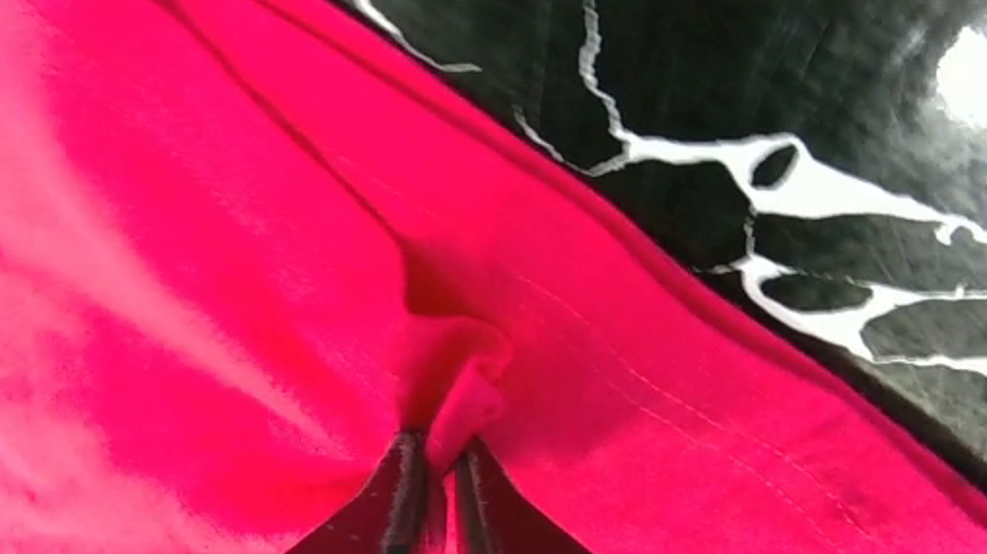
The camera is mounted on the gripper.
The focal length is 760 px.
Prompt: Please report the left/right offset of the pink cloth near 241,253 from the gripper. Measure in cm. No need to be exact.
Response: Left: 4 cm

